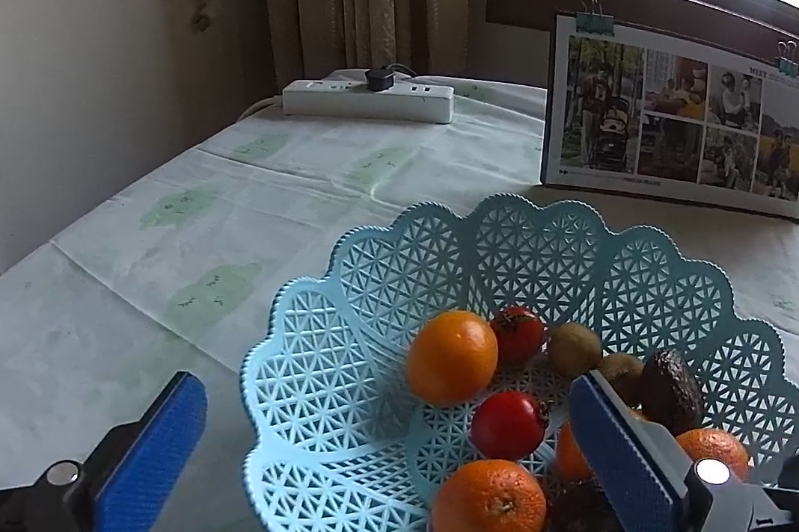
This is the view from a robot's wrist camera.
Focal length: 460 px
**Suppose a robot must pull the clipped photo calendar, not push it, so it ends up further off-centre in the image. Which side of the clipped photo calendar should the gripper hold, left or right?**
right

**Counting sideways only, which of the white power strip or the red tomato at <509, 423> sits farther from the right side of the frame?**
the white power strip

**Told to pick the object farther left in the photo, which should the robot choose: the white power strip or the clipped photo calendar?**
the white power strip

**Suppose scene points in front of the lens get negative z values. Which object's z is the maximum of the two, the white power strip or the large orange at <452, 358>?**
the large orange

